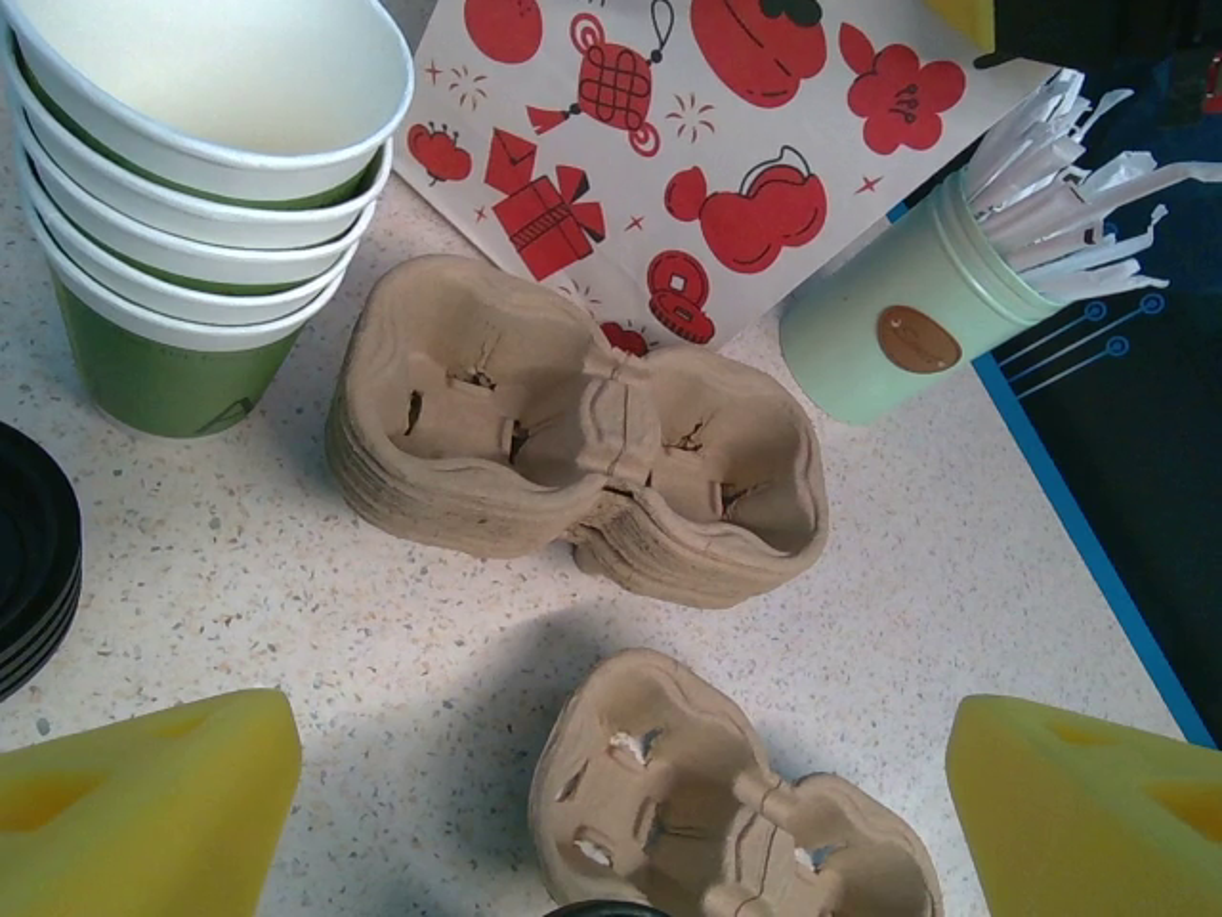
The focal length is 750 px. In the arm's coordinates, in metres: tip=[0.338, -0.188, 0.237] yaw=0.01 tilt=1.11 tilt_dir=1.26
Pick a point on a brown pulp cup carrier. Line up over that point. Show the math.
Brown pulp cup carrier: at (493, 430)
Where the gripper would land: (281, 840)
Gap right in the picture ≈ 0.042 m
Gap up in the picture ≈ 0.155 m
Picture right, in the arm's axes = (cos(yaw), sin(yaw)) = (cos(0.01), sin(0.01)) = (1.000, 0.010)
Picture up, in the arm's axes = (-sin(yaw), cos(yaw)) = (-0.010, 1.000)
Move = gap right × picture right + gap up × picture up = 0.042 × (1.000, 0.010) + 0.155 × (-0.010, 1.000) = (0.040, 0.155) m
Goal = tip + move = (0.338, -0.188) + (0.040, 0.155) = (0.378, -0.033) m
Distance to move = √(0.040² + 0.155²) = 0.160 m
Lined up before the move (within 0.02 m)? 0.160 ≥ 0.02, so no
